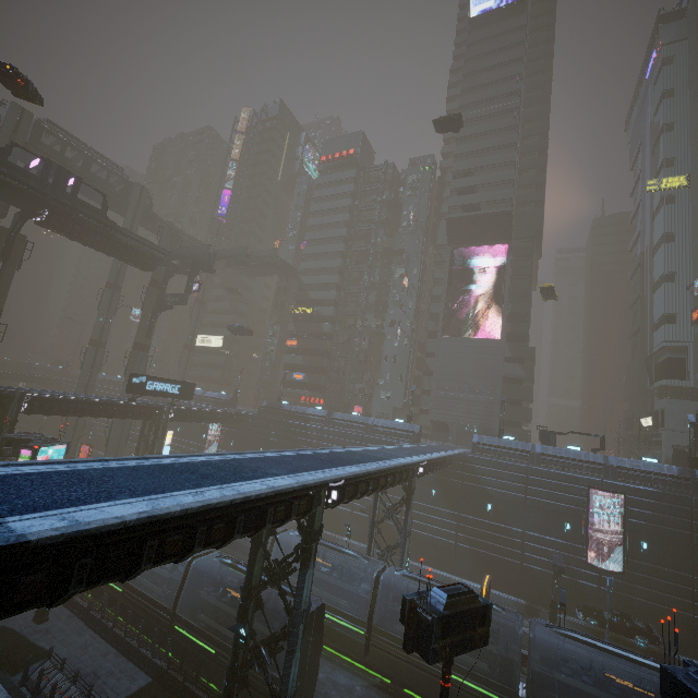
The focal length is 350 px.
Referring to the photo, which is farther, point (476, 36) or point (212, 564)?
point (476, 36)

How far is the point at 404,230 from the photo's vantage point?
61094mm

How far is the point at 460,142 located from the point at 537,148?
12160 millimetres

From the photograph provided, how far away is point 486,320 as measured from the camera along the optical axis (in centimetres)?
6844

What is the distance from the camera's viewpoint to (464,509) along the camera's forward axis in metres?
36.0

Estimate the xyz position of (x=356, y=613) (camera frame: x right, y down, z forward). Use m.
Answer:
(0.45, 16.90, 22.30)

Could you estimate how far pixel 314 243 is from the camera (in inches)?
2606

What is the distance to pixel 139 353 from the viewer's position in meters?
47.0

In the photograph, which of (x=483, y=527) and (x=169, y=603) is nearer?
(x=169, y=603)

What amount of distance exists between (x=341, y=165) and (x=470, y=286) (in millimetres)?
34819

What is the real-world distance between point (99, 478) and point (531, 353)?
51.6 meters

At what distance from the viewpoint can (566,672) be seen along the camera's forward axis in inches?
675

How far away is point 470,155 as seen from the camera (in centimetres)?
5375

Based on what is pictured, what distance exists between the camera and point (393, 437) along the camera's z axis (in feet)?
136

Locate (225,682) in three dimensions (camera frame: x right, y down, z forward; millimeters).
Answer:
(-5046, 13582, 14227)

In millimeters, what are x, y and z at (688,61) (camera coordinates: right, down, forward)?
(51623, -43668, 53031)

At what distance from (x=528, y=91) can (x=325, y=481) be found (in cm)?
7346

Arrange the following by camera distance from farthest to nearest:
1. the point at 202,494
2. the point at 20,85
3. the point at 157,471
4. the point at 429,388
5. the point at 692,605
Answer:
the point at 429,388
the point at 692,605
the point at 20,85
the point at 157,471
the point at 202,494

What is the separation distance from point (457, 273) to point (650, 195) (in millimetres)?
32221

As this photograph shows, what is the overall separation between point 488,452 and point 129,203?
62964 millimetres

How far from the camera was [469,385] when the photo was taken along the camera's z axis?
4897cm

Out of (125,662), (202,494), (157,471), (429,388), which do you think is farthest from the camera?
(429,388)
